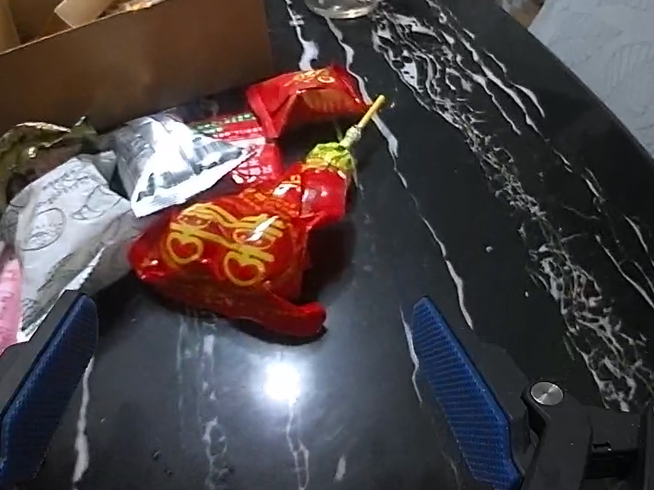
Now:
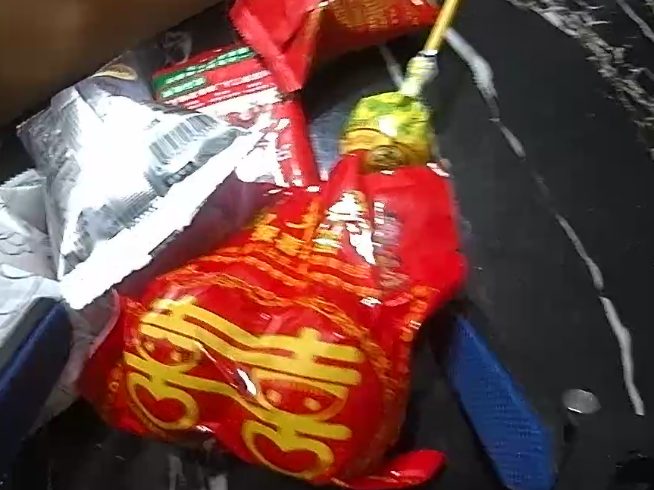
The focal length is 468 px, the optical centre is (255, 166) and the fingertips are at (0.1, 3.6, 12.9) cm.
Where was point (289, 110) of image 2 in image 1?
[271, 148]
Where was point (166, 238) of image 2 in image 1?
[196, 193]
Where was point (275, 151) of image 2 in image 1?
[260, 167]
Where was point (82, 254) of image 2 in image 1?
[148, 193]
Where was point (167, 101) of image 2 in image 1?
[198, 138]
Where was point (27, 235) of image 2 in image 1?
[112, 182]
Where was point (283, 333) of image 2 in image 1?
[251, 218]
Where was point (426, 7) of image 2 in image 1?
[361, 103]
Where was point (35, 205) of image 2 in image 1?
[111, 170]
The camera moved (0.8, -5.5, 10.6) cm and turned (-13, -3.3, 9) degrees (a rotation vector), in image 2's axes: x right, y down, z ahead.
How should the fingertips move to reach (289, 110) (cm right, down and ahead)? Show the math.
In image 1: (271, 148)
Lens distortion: small
Corrected for the turn = (271, 148) rotated by (13, 3.3, -9) degrees = (287, 34)
Shift in y = 34 - 110 = -76 px
Pixels from centre = 34 - 166 = -132 px
Depth = (focal length · move down - pixels from centre · move ahead) / shift = (468 · (-5.5) - (-132) · 10.6) / (-76) = (-2574 - (-1399.2)) / (-76) = -1174.8 / (-76) = 15.5 cm
Right of the camera = (x - centre x) · depth / focal length = (289 - 255) · 15.5 / 468 = 1.1 cm
Down from the camera = (y - centre y) · depth / focal length = (110 - 166) · 15.5 / 468 = -1.9 cm
From the fingertips = (right, down, depth) - fingertips = (1.1, -1.9, 15.5) - (0.1, 3.6, 12.9) = (1.0, -5.5, 2.6) cm
Between the fingers? no
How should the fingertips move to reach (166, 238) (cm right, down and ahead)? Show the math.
In image 1: (196, 193)
Lens distortion: small
Corrected for the turn = (196, 193) rotated by (13, 3.3, -9) degrees = (219, 93)
Shift in y = 93 - 238 = -145 px
Pixels from centre = 93 - 166 = -73 px
Depth = (focal length · move down - pixels from centre · move ahead) / shift = (468 · (-5.5) - (-73) · 10.6) / (-145) = (-2574 - (-773.8)) / (-145) = -1800.2 / (-145) = 12.4 cm
Right of the camera = (x - centre x) · depth / focal length = (166 - 255) · 12.4 / 468 = -2.4 cm
Down from the camera = (y - centre y) · depth / focal length = (238 - 166) · 12.4 / 468 = 1.9 cm
From the fingertips = (right, down, depth) - fingertips = (-2.4, 1.9, 12.4) - (0.1, 3.6, 12.9) = (-2.5, -1.7, -0.5) cm
Between the fingers? maybe
